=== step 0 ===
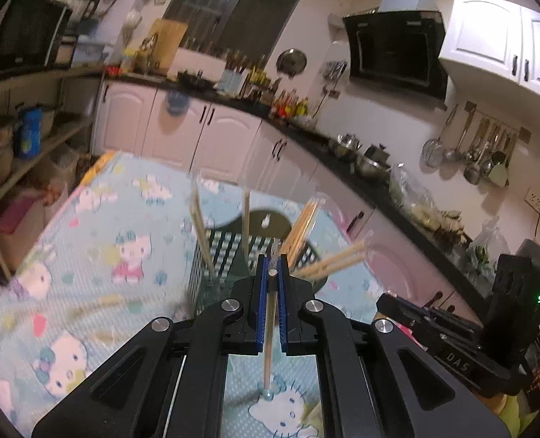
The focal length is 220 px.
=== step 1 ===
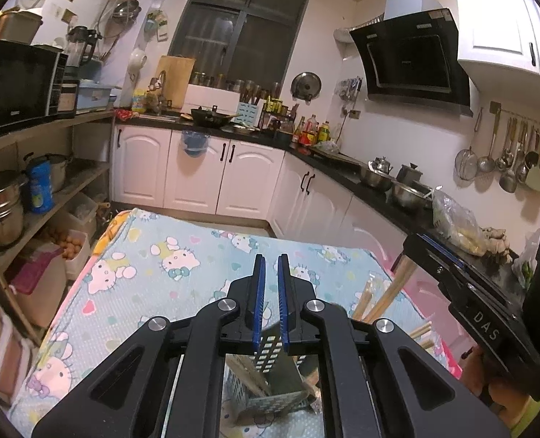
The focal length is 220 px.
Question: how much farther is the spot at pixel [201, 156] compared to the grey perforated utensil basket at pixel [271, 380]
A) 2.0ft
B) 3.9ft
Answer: B)

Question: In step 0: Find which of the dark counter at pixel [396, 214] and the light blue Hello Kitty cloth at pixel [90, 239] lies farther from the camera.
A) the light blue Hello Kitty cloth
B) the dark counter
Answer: B)

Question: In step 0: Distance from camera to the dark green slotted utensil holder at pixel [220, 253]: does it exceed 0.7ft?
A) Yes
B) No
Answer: A)

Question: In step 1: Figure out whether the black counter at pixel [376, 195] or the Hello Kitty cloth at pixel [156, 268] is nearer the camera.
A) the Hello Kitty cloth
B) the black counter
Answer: A)

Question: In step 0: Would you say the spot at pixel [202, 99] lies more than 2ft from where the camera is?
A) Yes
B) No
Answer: A)

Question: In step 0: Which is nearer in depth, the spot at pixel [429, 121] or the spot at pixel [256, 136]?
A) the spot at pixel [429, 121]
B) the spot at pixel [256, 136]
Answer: A)

